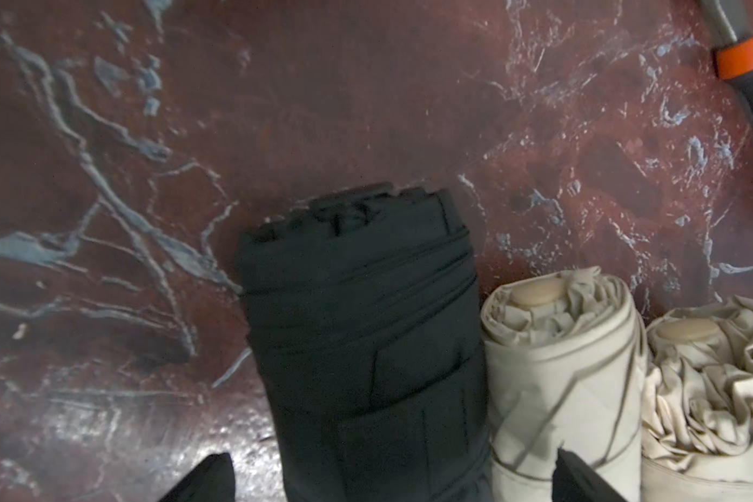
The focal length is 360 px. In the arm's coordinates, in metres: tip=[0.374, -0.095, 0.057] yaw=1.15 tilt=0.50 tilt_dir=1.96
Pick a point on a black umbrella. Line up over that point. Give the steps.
Black umbrella: at (365, 365)
Spot straight below the gripper: (389, 467)
Offset right in the image ≈ -0.008 m
Offset up in the image ≈ 0.029 m
Image right, in the arm's axes = (cos(yaw), sin(yaw)) = (cos(1.15), sin(1.15)) = (0.408, 0.913)
Image up, in the arm's axes = (-sin(yaw), cos(yaw)) = (-0.913, 0.408)
Move = offset right × image right + offset up × image up = -0.008 × (0.408, 0.913) + 0.029 × (-0.913, 0.408) = (-0.030, 0.005) m
Goal = tip + move = (0.374, -0.095) + (-0.030, 0.005) = (0.344, -0.090) m
Length of the move = √((-0.030)² + 0.005²) = 0.030 m
Lined up before the move (within 0.02 m)? 0.030 ≥ 0.02, so no
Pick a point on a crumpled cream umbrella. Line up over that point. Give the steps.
Crumpled cream umbrella: at (725, 406)
Spot straight below the gripper: (389, 467)
Offset right in the image ≈ 0.126 m
Offset up in the image ≈ -0.003 m
Image right, in the arm's axes = (cos(yaw), sin(yaw)) = (cos(1.15), sin(1.15)) = (0.408, 0.913)
Image up, in the arm's axes = (-sin(yaw), cos(yaw)) = (-0.913, 0.408)
Move = offset right × image right + offset up × image up = 0.126 × (0.408, 0.913) + (-0.003) × (-0.913, 0.408) = (0.054, 0.114) m
Goal = tip + move = (0.374, -0.095) + (0.054, 0.114) = (0.428, 0.019) m
Length of the move = √(0.054² + 0.114²) = 0.126 m
Lined up before the move (within 0.02 m)? 0.126 ≥ 0.02, so no
